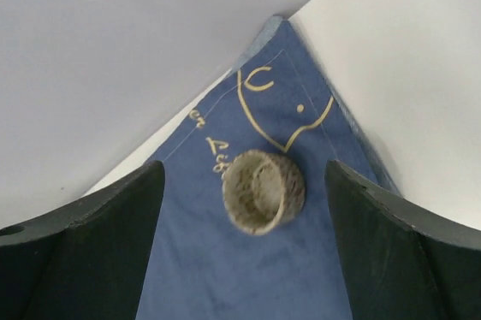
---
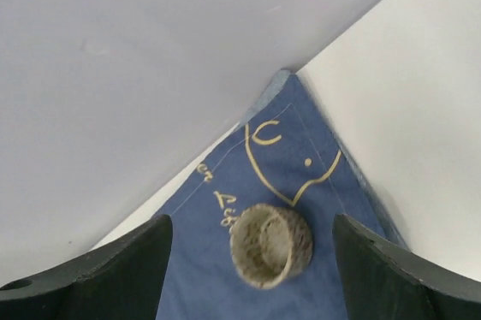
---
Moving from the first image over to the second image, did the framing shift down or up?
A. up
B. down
A
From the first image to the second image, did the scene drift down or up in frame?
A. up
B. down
B
